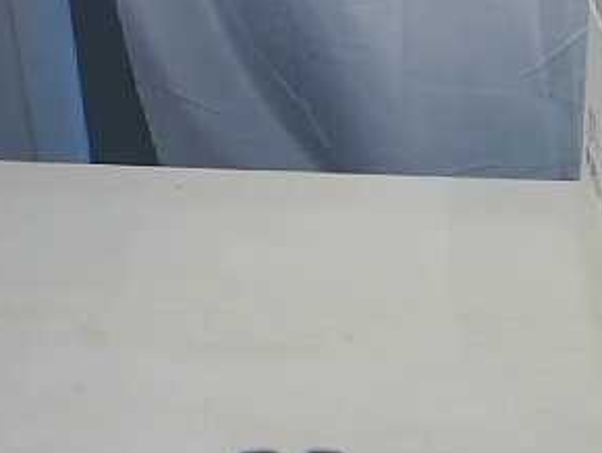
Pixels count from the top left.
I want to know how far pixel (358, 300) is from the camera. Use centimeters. 55 cm
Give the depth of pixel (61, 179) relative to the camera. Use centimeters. 70 cm
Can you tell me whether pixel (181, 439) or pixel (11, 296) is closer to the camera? pixel (181, 439)
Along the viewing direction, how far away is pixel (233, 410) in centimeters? 46 cm
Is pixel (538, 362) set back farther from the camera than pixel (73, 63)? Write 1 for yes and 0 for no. 0
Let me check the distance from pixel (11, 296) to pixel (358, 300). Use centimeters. 19 cm
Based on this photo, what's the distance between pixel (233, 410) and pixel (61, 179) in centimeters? 30 cm
